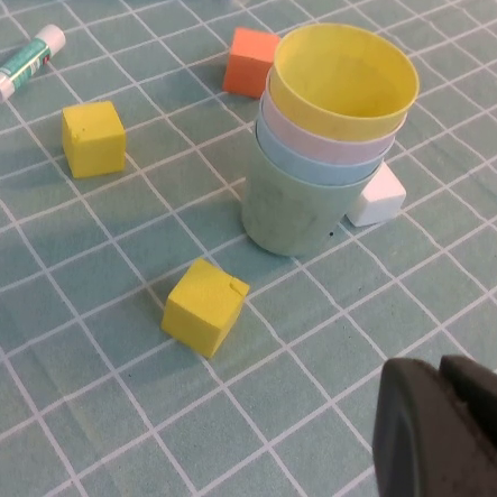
Q1. How wide must the gripper open to fit around the yellow cup at [343, 82]?
(1) 5 centimetres
(2) 11 centimetres
(3) 7 centimetres
A1. (3) 7 centimetres

Q2. How wide must the gripper open to fit around the yellow cube at [203, 305]?
(1) 6 centimetres
(2) 4 centimetres
A2. (2) 4 centimetres

Q3. Depth estimate for the yellow cube at [203, 305], please.
(1) 21 centimetres
(2) 37 centimetres
A3. (2) 37 centimetres

Q4. What depth does the camera see the yellow cup at [343, 82] at?
(1) 56 centimetres
(2) 82 centimetres
(3) 39 centimetres
A4. (3) 39 centimetres

